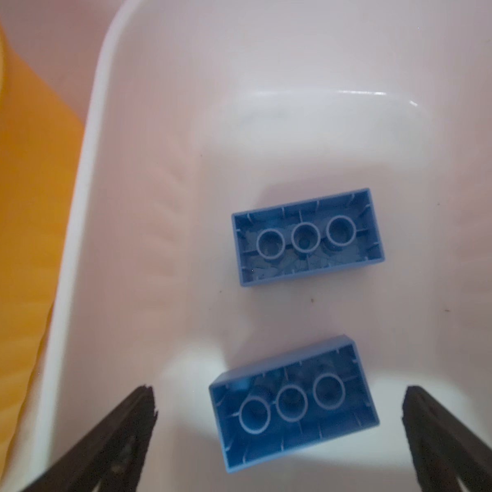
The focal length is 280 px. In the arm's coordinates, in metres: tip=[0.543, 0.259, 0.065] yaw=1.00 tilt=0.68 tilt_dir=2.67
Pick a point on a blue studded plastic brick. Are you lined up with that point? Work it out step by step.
Blue studded plastic brick: pixel (294, 400)
Spot straight below the gripper: (276, 383)
Error right in the picture ≈ 0.008 m
Error up in the picture ≈ -0.007 m
Picture right, in the arm's axes = (cos(yaw), sin(yaw)) = (cos(1.00), sin(1.00)) = (0.540, 0.841)
Picture up, in the arm's axes = (-sin(yaw), cos(yaw)) = (-0.841, 0.540)
Move = error right × picture right + error up × picture up = 0.008 × (0.540, 0.841) + (-0.007) × (-0.841, 0.540) = (0.010, 0.003) m
New position = tip + move = (0.543, 0.259) + (0.010, 0.003) = (0.553, 0.262) m
Distance to move = √(0.010² + 0.003²) = 0.010 m
Lined up (within 0.02 m)? 0.010 < 0.02, so yes
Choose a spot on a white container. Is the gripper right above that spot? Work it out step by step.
White container: pixel (259, 103)
Spot straight below the gripper: (276, 383)
Error right in the picture ≈ -0.009 m
Error up in the picture ≈ 0.134 m
Picture right, in the arm's axes = (cos(yaw), sin(yaw)) = (cos(1.00), sin(1.00)) = (0.540, 0.841)
Picture up, in the arm's axes = (-sin(yaw), cos(yaw)) = (-0.841, 0.540)
Move = error right × picture right + error up × picture up = -0.009 × (0.540, 0.841) + 0.134 × (-0.841, 0.540) = (-0.118, 0.065) m
New position = tip + move = (0.543, 0.259) + (-0.118, 0.065) = (0.425, 0.324) m
Distance to move = √((-0.118)² + 0.065²) = 0.135 m
Lined up (within 0.02 m)? 0.135 ≥ 0.02, so no
